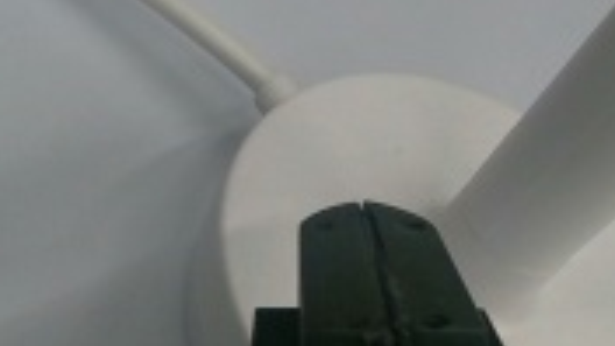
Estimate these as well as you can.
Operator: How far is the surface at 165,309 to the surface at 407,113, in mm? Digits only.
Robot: 66
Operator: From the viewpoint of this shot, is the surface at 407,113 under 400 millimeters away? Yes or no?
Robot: Yes.
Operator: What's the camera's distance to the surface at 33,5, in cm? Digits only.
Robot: 19
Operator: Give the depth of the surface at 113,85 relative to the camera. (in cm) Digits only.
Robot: 18
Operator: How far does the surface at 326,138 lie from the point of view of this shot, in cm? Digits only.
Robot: 15
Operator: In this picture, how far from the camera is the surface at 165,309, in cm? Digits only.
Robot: 15
